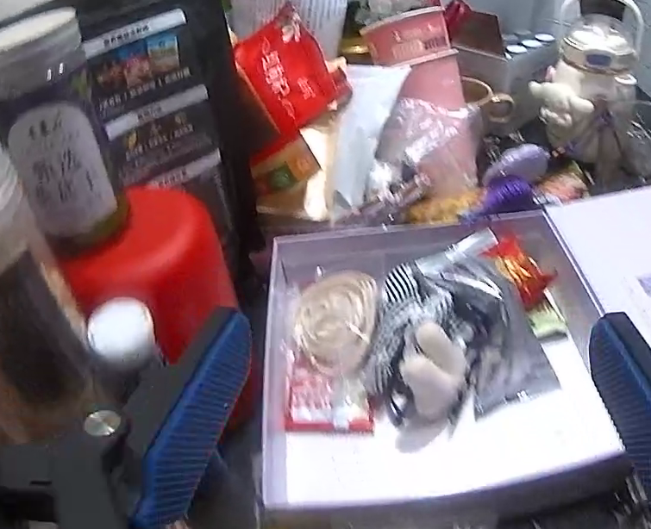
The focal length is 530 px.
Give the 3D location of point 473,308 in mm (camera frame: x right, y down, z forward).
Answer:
(101, 32, 356)

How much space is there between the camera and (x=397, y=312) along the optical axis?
34.8cm

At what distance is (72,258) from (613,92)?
509 millimetres

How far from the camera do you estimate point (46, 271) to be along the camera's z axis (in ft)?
0.667

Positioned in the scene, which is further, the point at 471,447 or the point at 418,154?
the point at 418,154

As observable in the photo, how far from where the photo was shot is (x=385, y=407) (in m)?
0.352

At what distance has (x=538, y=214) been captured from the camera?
1.322ft

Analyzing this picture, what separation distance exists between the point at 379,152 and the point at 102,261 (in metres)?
0.259

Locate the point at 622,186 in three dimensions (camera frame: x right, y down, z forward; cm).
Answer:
(26.2, -6.3, 41.3)

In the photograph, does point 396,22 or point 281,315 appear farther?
point 396,22

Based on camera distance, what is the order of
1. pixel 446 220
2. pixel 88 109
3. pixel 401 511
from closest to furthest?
pixel 88 109 → pixel 401 511 → pixel 446 220

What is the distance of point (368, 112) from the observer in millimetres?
444

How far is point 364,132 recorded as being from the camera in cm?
44.1

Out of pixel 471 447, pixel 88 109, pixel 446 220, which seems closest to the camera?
pixel 88 109

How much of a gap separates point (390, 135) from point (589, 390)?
10.19 inches

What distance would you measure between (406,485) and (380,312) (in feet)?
0.400

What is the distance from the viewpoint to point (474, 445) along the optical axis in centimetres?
32.1

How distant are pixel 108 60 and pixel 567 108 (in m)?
0.441

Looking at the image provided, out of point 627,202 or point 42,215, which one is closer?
point 42,215

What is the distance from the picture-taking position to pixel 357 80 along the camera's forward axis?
47.2 cm

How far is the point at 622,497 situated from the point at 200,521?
26.1 centimetres

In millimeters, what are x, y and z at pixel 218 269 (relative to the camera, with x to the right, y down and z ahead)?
(-62, 4, 304)

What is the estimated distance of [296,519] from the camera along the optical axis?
0.263m
